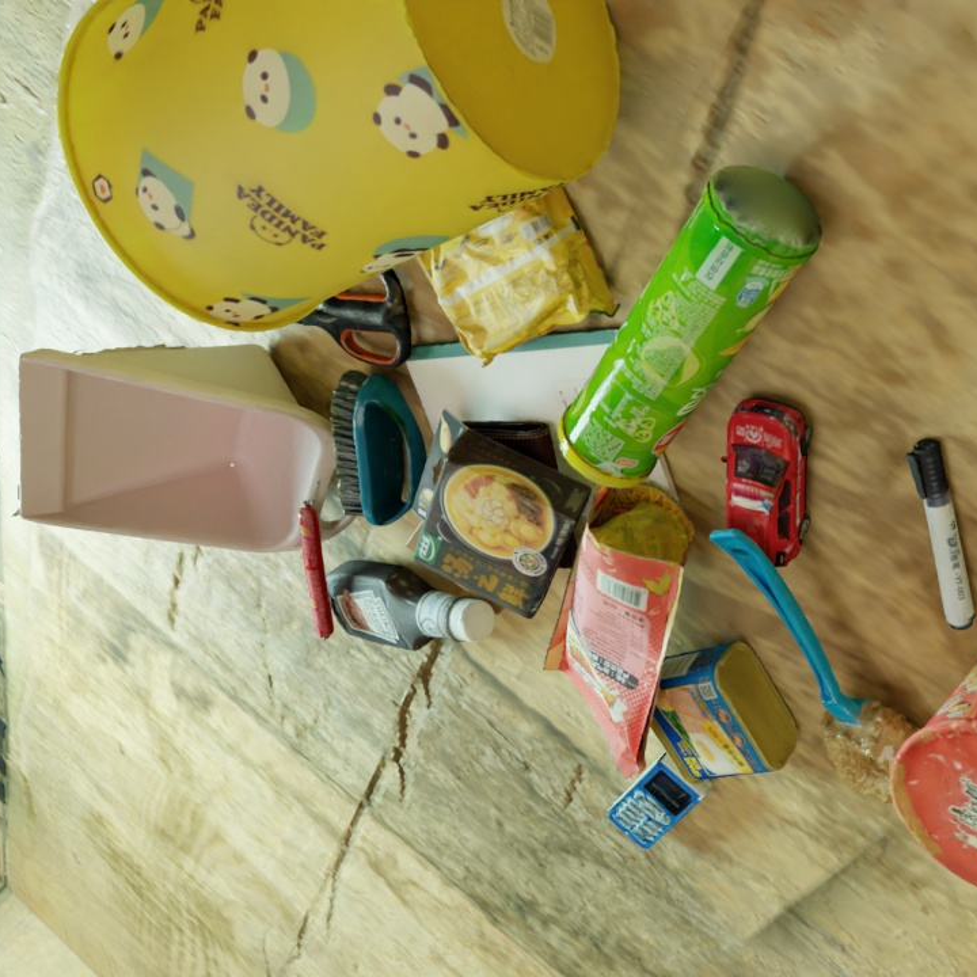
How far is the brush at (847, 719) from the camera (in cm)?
83.1
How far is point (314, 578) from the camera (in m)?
1.11
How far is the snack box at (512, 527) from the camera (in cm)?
92.0
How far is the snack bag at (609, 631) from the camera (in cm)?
90.2
